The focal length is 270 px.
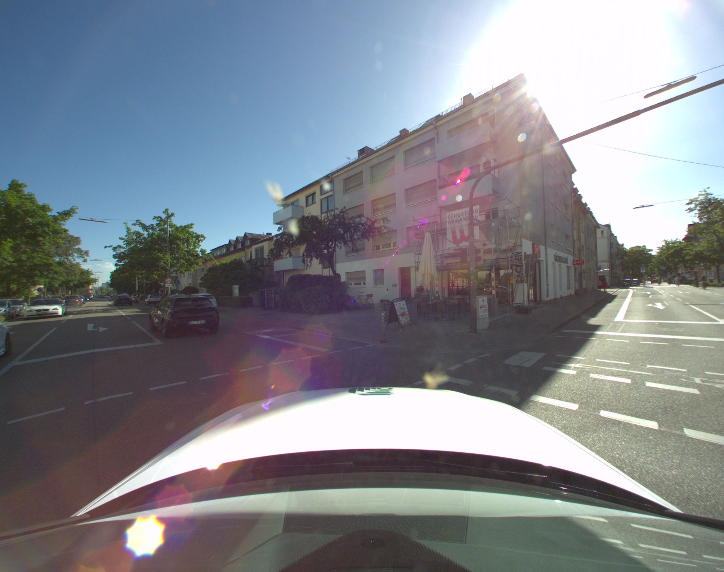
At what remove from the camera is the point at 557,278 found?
20221 mm

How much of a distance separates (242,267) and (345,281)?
46.5 ft

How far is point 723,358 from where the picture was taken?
5508mm

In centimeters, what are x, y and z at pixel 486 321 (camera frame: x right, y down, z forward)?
(446, 138, 1011)

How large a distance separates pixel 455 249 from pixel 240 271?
76.3 ft

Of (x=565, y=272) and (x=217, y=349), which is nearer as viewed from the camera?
(x=217, y=349)

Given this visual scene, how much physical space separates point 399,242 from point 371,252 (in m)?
3.05

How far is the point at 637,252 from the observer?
62579 millimetres

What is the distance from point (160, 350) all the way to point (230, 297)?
62.4 ft

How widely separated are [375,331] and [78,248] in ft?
212

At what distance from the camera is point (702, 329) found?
871 cm

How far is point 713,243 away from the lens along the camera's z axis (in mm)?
37705

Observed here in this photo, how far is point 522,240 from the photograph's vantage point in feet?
47.3

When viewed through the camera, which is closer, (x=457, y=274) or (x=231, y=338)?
(x=231, y=338)

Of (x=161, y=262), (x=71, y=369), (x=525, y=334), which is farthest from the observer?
(x=161, y=262)

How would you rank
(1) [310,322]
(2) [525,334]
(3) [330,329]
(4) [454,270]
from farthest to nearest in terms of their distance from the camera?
(4) [454,270]
(1) [310,322]
(3) [330,329]
(2) [525,334]

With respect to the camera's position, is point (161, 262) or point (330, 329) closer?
point (330, 329)

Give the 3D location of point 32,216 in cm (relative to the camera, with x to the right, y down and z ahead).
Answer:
(-2174, -436, 1762)

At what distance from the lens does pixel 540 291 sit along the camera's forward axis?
1781cm

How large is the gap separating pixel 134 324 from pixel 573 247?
34.1m

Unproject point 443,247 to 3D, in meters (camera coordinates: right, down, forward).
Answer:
(4.61, -2.22, 16.32)

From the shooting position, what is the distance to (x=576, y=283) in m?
25.7

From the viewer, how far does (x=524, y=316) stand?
1255 centimetres
